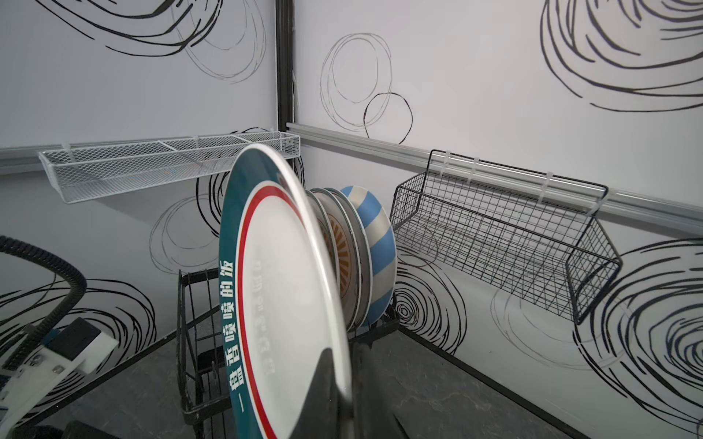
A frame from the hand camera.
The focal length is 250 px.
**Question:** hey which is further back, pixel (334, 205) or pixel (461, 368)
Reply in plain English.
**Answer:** That's pixel (461, 368).

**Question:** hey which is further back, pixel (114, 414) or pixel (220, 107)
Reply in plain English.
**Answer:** That's pixel (220, 107).

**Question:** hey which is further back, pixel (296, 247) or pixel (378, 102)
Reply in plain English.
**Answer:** That's pixel (378, 102).

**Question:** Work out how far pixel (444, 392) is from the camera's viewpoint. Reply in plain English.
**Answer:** Maybe 0.511 meters.

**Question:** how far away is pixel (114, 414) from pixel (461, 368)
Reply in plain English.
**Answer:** Straight line: 0.677 meters.

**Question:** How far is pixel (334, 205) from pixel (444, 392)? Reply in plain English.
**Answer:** Looks like 0.465 meters.

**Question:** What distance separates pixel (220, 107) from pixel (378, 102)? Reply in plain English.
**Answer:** Around 0.357 meters.

